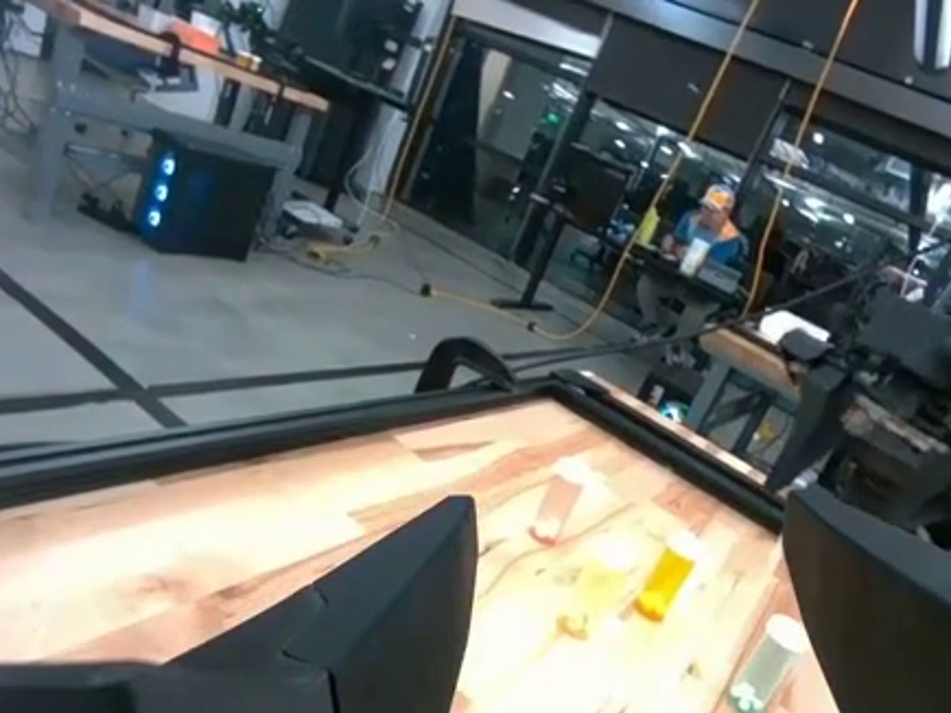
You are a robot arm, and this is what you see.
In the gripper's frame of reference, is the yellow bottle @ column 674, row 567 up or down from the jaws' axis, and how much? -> 0.216 m down
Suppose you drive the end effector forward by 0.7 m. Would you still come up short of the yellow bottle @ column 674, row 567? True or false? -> false
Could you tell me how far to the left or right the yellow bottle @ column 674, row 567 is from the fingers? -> 0.065 m to the right
